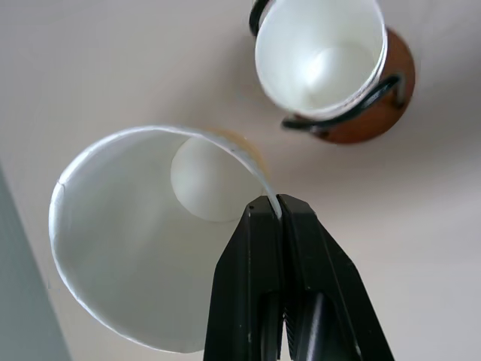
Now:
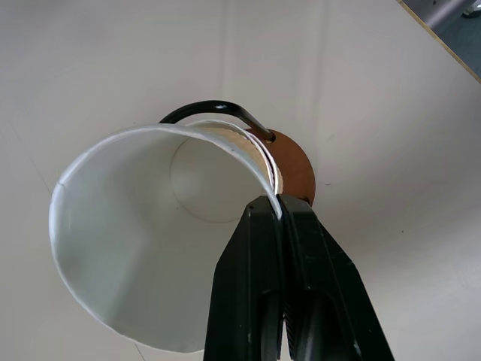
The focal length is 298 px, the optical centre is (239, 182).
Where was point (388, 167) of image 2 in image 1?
out of view
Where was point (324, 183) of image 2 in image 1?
[425, 90]
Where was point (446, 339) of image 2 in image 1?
out of view
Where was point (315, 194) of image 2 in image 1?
[412, 102]
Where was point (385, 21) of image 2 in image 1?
out of view
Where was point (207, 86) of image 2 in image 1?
out of view
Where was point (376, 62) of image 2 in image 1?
out of view
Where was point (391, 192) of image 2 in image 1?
out of view
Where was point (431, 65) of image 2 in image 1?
out of view
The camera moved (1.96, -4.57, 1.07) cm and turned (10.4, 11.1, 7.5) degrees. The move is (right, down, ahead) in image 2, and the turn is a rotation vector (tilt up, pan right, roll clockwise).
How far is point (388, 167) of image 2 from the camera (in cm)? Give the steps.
In image 1: out of view, so can't triangulate
Depth by eye ≈ 25.3 cm
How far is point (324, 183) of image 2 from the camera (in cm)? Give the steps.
In image 1: (425, 90)
Lens distortion: small
Without the rotation = (425, 90) rotated by (-10.4, -11.1, -7.5) degrees = (339, 135)
Parallax in y = 135 − 183 = -48 px
Pixels from centre = 135 − 182 = -47 px
Depth = (focal length × move down − pixels from centre × move ahead) ÷ parallax = (298 × (-4.57) − (-47) × 1.07) ÷ (-48) = (-1361.86 − (-50.29)) ÷ (-48) = -1311.57 ÷ (-48) = 27.3 cm
